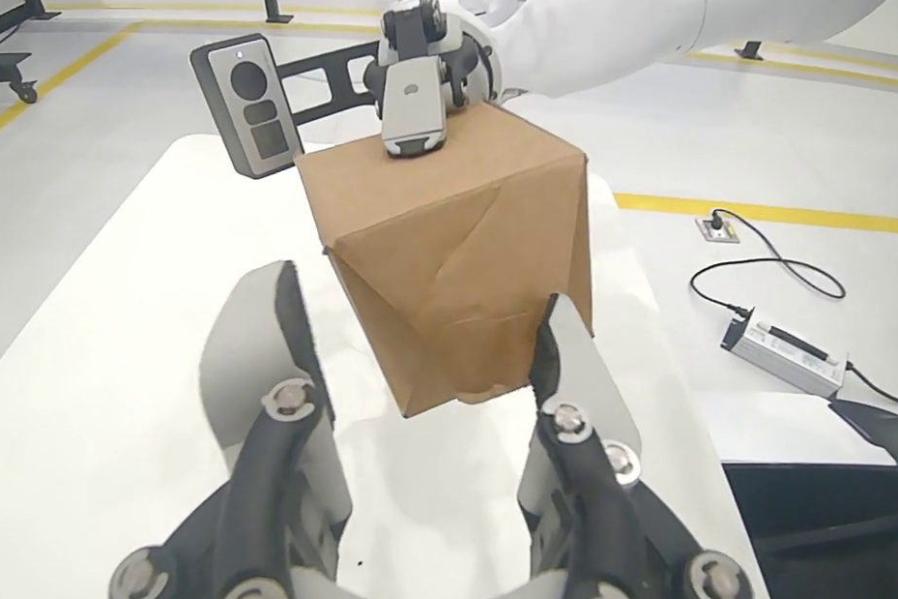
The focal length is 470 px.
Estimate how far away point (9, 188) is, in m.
1.538
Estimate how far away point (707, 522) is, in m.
0.330
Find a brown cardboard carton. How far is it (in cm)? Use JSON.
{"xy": [451, 247], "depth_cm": 12.3}
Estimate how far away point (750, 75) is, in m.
2.510
